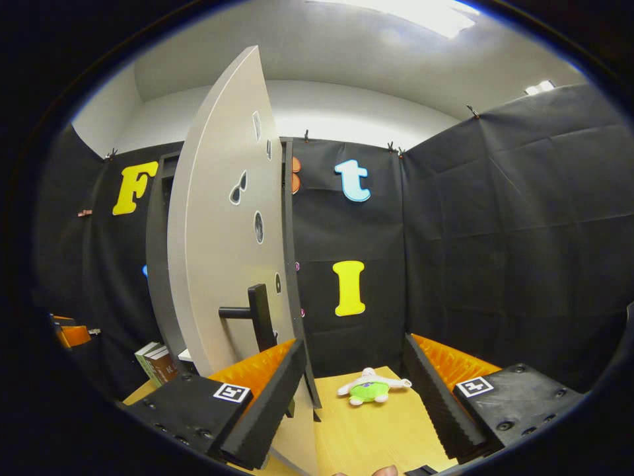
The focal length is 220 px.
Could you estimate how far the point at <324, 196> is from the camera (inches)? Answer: 38 inches.
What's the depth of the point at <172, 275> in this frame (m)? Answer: 0.12 metres.
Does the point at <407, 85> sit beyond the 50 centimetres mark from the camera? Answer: Yes.
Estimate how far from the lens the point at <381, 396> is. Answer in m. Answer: 0.48 metres.
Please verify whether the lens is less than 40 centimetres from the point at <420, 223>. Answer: No.
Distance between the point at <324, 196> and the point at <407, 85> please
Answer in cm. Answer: 131 centimetres.
